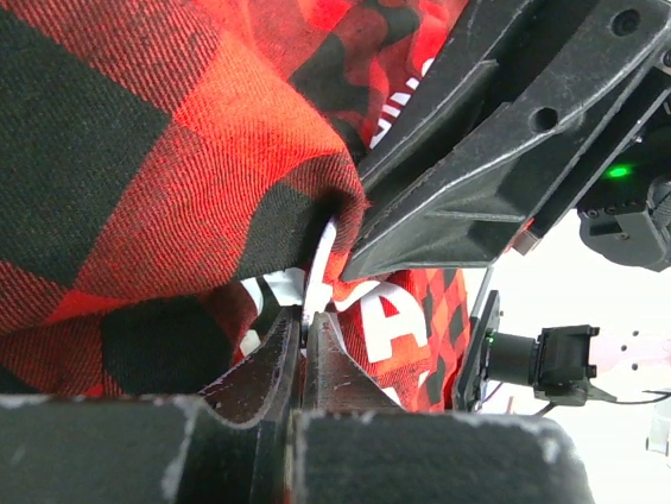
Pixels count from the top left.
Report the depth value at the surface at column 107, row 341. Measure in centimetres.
Close to 12.1 cm.
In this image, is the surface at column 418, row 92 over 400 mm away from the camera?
No
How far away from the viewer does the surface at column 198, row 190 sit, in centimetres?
Depth: 11.6 cm.
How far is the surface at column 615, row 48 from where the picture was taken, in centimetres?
That's 14.0 cm.
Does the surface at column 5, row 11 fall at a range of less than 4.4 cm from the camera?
No
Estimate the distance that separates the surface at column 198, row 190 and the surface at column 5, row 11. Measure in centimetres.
About 5.0 cm apart.
